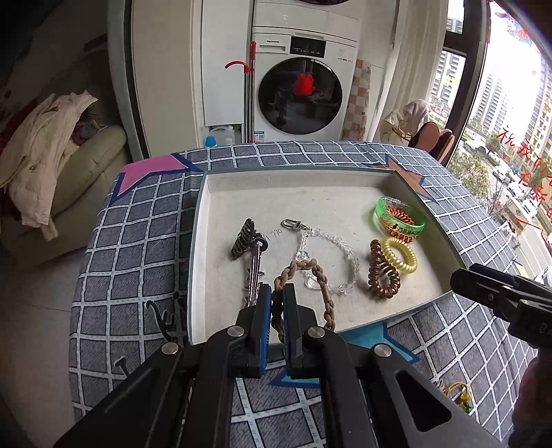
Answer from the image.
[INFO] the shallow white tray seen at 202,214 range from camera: 0.23 m
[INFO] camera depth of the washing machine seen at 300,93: 1.00 m
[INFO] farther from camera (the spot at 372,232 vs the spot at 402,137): the spot at 402,137
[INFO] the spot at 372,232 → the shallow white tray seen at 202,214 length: 0.20 m
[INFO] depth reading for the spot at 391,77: 1.04 m
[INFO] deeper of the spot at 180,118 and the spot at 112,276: the spot at 180,118
